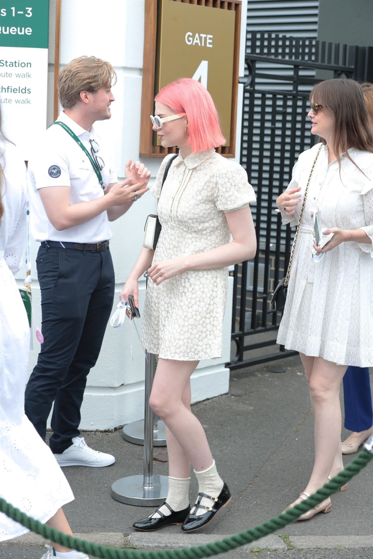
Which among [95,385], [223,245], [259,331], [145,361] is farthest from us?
[259,331]

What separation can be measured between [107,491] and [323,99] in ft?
7.47

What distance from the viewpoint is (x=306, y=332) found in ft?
11.2

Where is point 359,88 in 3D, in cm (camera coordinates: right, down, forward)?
(84, -93, 335)

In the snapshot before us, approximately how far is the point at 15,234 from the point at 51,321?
0.92m

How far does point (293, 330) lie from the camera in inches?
137

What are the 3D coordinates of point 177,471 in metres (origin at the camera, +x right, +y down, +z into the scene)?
(-0.04, 0.90, 3.24)

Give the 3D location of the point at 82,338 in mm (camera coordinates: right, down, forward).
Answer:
(-568, 321, 3789)

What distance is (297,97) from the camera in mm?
5906

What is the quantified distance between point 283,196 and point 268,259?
2.58 m

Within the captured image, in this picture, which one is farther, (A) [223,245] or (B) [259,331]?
(B) [259,331]

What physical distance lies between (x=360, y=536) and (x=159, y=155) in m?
2.46

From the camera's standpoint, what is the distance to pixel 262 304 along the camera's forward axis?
6.46 m

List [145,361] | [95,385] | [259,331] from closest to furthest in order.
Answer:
[145,361]
[95,385]
[259,331]

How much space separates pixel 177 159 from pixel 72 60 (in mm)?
914

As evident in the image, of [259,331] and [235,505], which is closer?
[235,505]

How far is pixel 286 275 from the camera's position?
3629 millimetres

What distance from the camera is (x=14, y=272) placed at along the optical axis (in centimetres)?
270

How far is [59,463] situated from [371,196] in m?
2.26

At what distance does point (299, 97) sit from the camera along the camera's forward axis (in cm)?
598

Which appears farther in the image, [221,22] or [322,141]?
[221,22]

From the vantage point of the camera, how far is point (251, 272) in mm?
7605

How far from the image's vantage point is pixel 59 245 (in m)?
3.46
